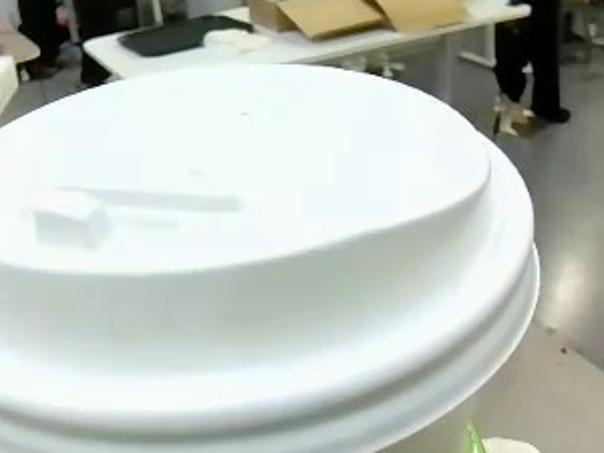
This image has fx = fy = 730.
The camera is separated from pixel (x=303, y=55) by 170 centimeters.
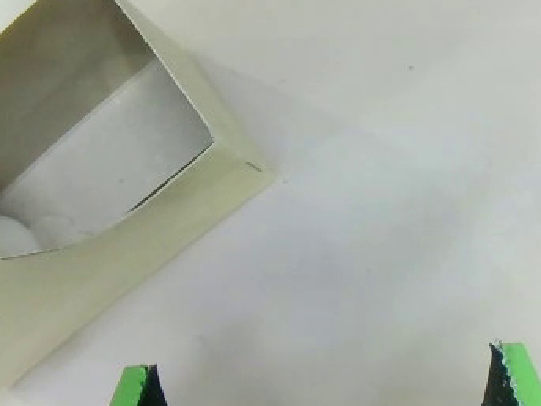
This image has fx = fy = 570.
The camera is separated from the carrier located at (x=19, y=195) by 28 centimeters.
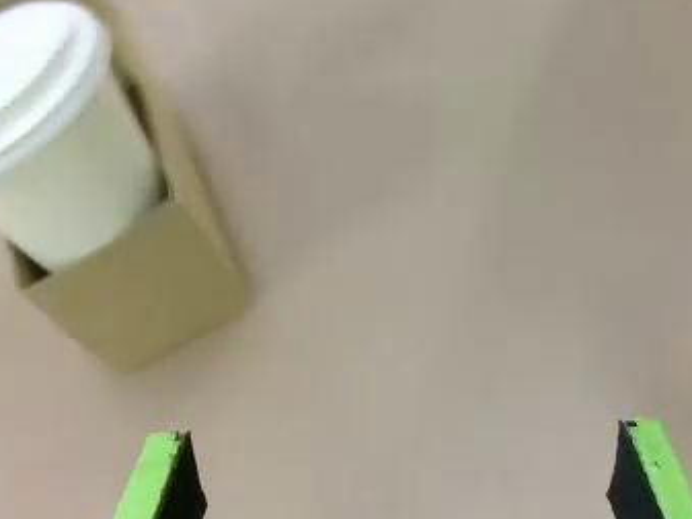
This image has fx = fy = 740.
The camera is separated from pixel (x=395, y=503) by 31 centimeters.
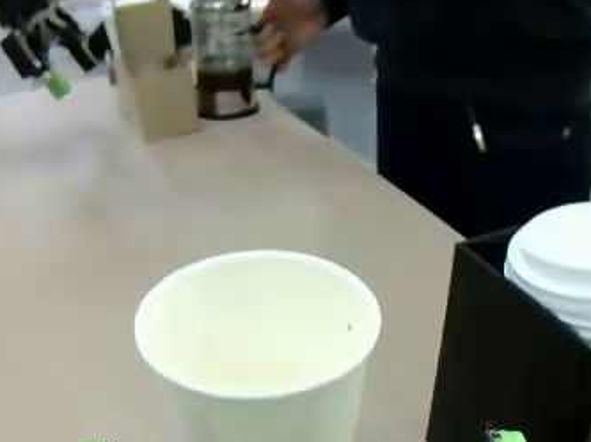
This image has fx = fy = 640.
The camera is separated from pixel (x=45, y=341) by 48 centimeters.
